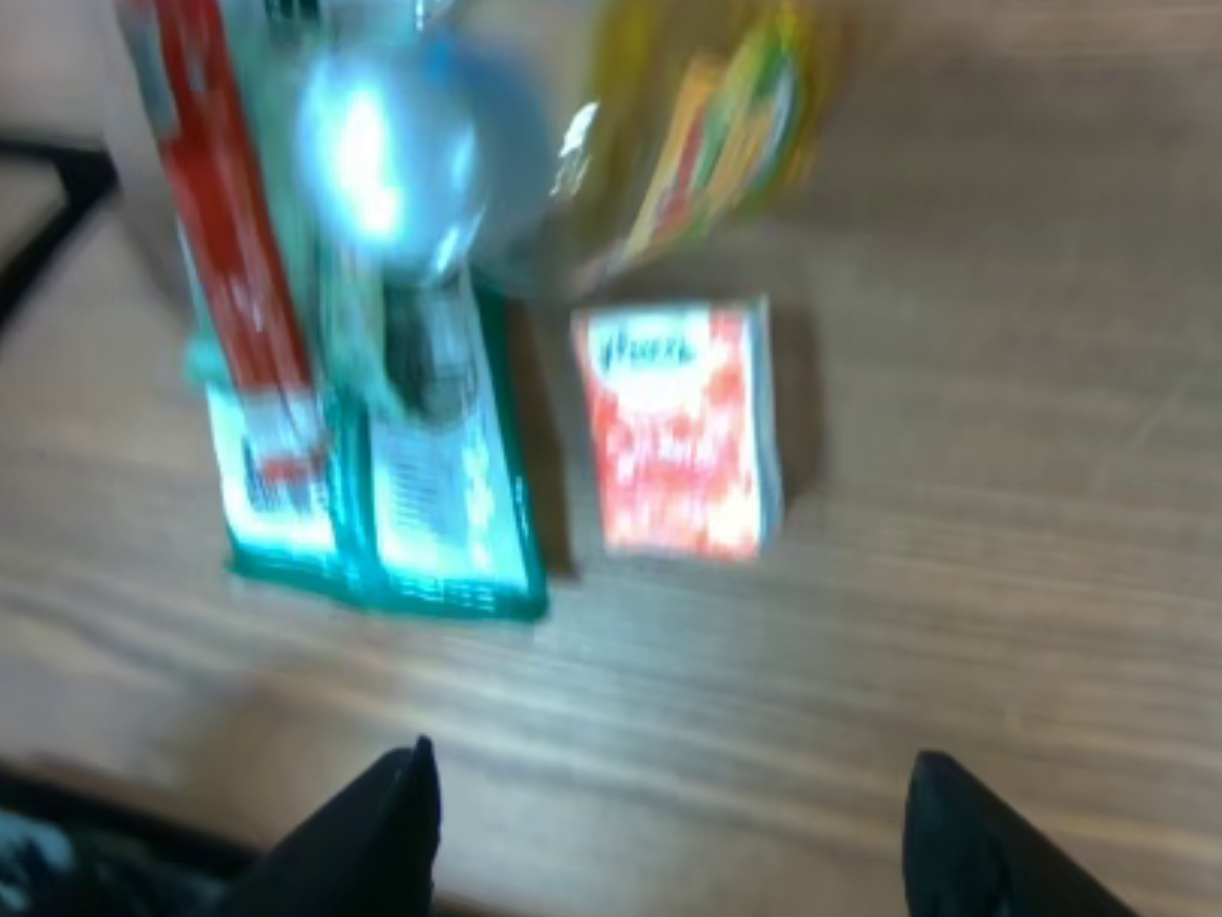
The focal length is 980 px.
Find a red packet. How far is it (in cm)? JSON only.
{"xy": [674, 360], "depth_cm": 27.3}
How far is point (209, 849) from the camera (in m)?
0.484
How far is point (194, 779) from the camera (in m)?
0.475
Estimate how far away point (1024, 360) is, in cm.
26.6
